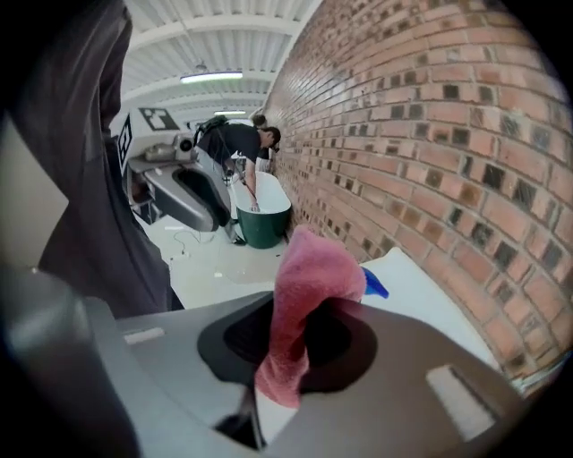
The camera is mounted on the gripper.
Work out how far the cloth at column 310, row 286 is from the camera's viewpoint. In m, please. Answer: 0.074 m
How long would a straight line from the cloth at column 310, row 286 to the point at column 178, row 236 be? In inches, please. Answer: 82.5 in
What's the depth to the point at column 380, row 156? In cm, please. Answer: 39.2 cm
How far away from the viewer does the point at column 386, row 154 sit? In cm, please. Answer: 36.9 cm
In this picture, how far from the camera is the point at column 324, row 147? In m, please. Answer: 0.733 m
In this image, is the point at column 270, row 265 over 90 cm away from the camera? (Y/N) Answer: Y
